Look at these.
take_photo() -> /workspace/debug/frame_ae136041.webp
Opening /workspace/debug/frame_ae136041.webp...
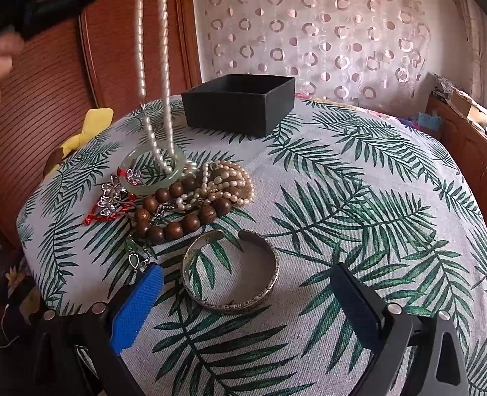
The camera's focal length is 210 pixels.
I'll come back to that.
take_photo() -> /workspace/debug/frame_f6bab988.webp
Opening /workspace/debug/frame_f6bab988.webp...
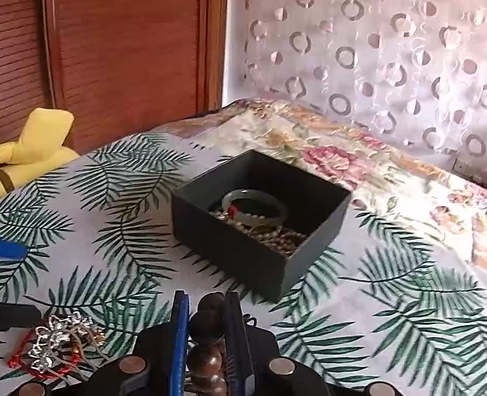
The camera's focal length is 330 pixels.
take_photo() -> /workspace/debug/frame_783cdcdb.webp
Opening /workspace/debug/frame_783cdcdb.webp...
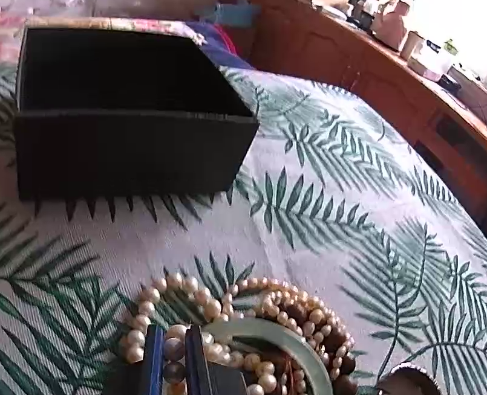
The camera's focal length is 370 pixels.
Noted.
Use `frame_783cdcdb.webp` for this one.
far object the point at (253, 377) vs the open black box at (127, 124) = the open black box at (127, 124)
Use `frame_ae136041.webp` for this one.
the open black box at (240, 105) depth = 22.8 cm
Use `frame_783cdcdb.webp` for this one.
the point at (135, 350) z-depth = 13.8 cm
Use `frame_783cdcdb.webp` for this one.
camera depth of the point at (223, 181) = 22.8 cm
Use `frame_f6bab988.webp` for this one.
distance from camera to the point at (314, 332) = 24.3 cm
